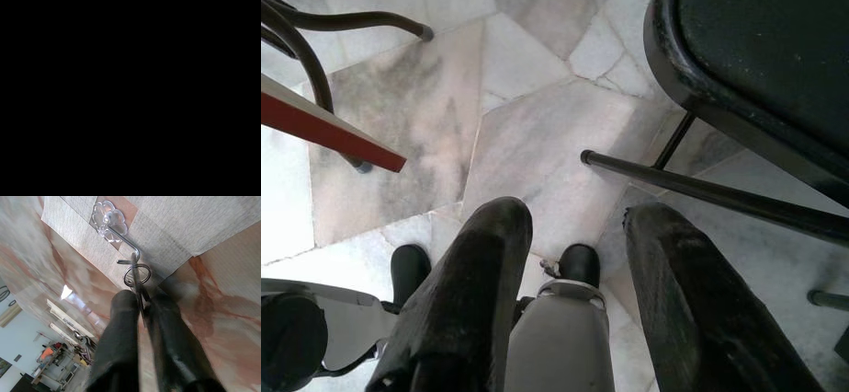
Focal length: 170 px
How far away from the viewer does the surface at x=229, y=287 sit in mm? A rough figure will do.
Roughly 78 mm from the viewpoint.

What distance is the surface at x=56, y=284 from the camera at in mm? A rough figure will do.
Roughly 215 mm from the viewpoint.

What is the depth value of the surface at x=210, y=287 in mm? A rough figure will do.
Maybe 84 mm.

